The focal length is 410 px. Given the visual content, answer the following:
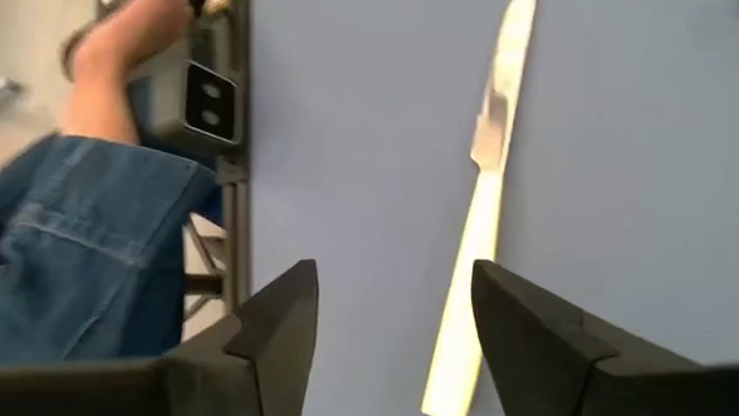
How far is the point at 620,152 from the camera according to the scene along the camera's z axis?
17.4 centimetres

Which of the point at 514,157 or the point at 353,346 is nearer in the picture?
the point at 514,157

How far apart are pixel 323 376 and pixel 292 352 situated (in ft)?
0.55

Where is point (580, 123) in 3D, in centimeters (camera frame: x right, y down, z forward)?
(9.3, -3.7, 18.3)

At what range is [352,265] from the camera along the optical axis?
22.4 cm

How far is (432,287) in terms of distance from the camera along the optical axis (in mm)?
202

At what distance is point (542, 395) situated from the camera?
7.0 cm

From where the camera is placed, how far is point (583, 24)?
189 millimetres

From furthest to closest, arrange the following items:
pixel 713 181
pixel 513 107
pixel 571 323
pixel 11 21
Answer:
pixel 11 21 → pixel 513 107 → pixel 713 181 → pixel 571 323

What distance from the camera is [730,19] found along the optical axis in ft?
0.54

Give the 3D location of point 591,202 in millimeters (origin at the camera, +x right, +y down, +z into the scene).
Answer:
(95, -2, 176)

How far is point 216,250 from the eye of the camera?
286 mm

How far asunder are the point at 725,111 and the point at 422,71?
0.13 metres

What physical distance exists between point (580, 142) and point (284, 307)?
0.522 ft

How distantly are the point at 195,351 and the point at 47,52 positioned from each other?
276.0cm

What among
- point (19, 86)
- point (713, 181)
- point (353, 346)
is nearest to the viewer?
point (713, 181)

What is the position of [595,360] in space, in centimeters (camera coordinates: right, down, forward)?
(3.2, 2.1, 5.8)

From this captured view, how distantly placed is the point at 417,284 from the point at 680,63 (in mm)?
147

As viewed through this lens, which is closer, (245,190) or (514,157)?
(514,157)

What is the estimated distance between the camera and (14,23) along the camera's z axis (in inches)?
91.50

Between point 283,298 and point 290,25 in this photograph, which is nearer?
point 283,298

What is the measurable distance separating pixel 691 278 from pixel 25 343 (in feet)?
1.44

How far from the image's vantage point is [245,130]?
27.0 centimetres
